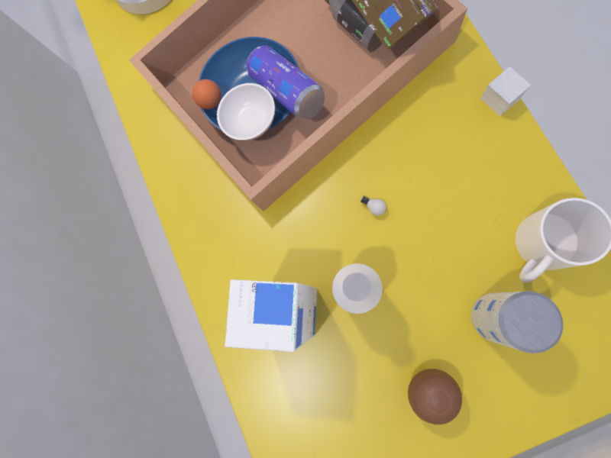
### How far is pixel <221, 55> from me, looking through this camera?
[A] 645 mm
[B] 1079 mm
[A] 645 mm

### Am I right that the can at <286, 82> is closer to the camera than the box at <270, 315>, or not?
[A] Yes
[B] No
[B] No

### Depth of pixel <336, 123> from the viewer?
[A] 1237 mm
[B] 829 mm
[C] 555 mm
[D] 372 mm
[C] 555 mm

